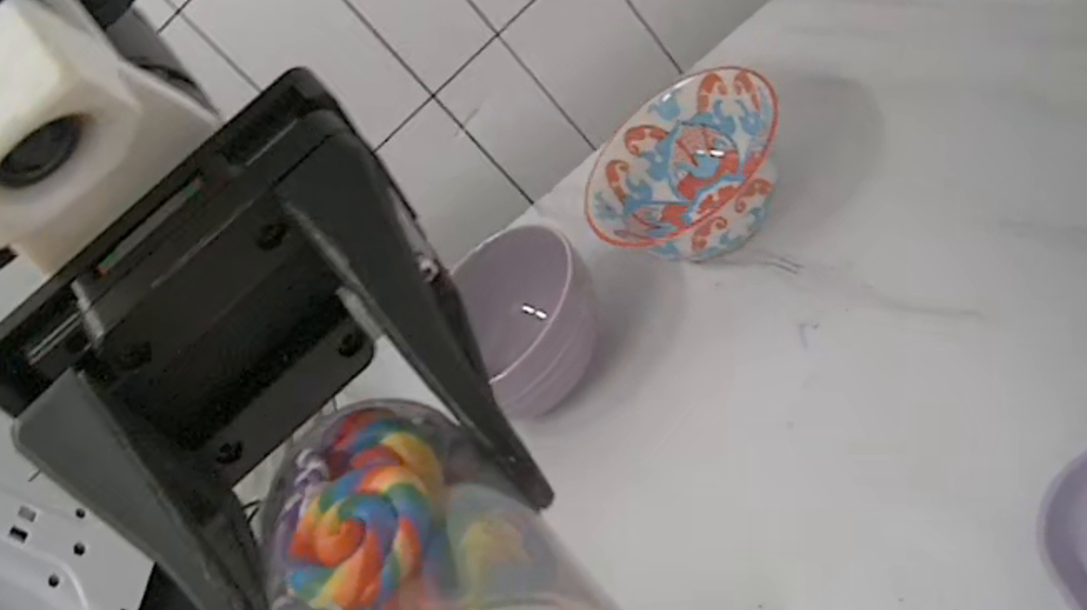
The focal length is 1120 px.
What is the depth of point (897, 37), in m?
0.651
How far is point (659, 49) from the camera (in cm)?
81.2
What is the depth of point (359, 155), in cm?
24.8
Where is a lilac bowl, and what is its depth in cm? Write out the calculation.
Location: (520, 280)
Edges: (502, 232), (564, 397)
Apparent size = sqrt((564 - 502)^2 + (397 - 232)^2) = 176 px
Real size: about 10.7 cm
Distance from the camera = focal length * real size / apparent size = 1120 * 10.7 / 176 = 68.1 cm
